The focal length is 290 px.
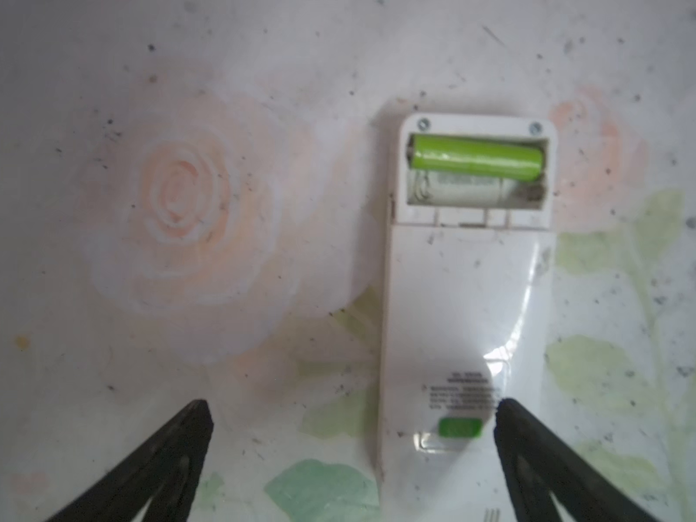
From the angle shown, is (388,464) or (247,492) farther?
(247,492)

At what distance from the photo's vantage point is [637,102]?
10.2cm

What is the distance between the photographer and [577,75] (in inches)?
4.01

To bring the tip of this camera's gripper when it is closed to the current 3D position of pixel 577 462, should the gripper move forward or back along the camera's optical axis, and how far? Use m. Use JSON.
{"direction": "back", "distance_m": 0.027}

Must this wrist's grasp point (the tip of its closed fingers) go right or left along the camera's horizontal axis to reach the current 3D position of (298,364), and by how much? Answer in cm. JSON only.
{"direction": "left", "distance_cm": 2.2}

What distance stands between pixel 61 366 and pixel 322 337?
108 millimetres

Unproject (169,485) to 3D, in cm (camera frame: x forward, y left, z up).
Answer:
(8.4, 4.9, -5.8)

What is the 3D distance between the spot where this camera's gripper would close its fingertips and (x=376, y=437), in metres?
0.036

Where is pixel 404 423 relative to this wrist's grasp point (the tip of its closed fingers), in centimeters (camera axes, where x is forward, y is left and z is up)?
(0.9, -1.8, -0.6)

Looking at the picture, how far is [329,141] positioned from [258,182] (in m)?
0.030

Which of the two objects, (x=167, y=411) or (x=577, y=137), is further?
(x=167, y=411)

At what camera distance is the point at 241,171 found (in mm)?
111

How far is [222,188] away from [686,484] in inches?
8.70

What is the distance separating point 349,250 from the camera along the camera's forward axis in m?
0.113

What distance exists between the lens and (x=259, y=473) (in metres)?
0.128

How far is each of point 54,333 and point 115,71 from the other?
3.93 inches

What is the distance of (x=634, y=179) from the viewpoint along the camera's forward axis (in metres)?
0.106

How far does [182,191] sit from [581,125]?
0.151m

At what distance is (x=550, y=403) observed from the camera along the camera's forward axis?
11.9cm

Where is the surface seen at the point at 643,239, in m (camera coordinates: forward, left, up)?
(0.109, -0.113, 0.008)

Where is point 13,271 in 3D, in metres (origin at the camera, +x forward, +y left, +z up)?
(0.119, 0.133, -0.004)

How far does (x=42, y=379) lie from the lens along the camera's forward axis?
125 mm

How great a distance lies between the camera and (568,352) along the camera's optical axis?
11.6 centimetres
